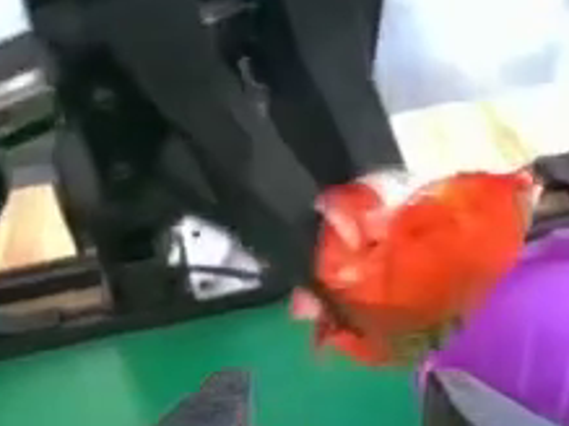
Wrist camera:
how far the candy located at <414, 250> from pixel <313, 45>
2.3 inches

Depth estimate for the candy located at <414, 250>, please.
5.5 inches

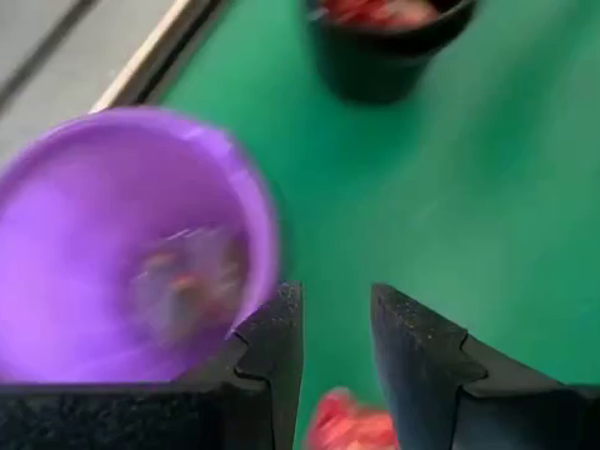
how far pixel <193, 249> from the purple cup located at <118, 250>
2.2 inches

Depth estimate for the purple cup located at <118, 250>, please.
12.3 inches

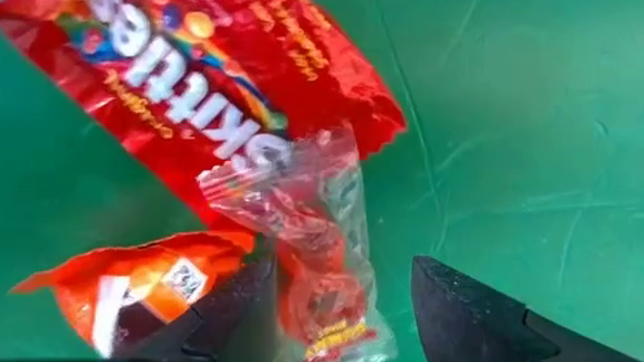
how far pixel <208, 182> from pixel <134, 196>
0.9 inches

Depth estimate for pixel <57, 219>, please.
4.2 inches

